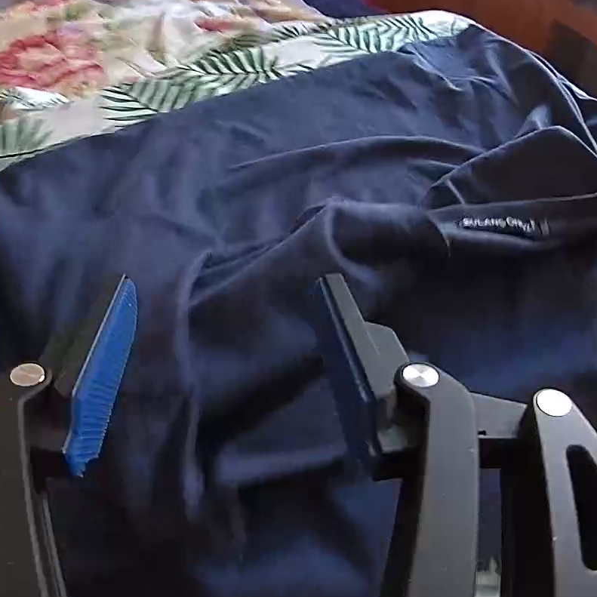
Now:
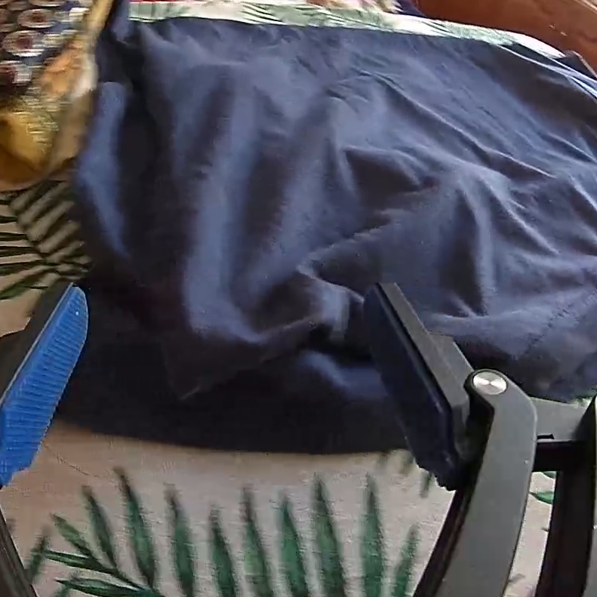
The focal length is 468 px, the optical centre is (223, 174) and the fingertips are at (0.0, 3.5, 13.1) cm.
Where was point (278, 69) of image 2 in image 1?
[144, 187]
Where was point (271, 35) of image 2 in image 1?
[133, 139]
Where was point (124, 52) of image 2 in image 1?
out of view
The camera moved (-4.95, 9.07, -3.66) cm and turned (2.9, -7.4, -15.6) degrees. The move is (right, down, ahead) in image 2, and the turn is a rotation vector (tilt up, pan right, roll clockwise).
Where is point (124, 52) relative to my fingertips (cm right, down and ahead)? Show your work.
In image 1: out of view, so can't triangulate
Depth ≈ 27.0 cm
Right of the camera ≈ -5.9 cm
Down from the camera ≈ -7.4 cm
From the fingertips = (right, down, depth) - fingertips = (-5.9, -7.4, 27.0) - (0.0, 3.5, 13.1) = (-5.9, -10.9, 13.9) cm
If I closed now, would that point be between the fingertips? no
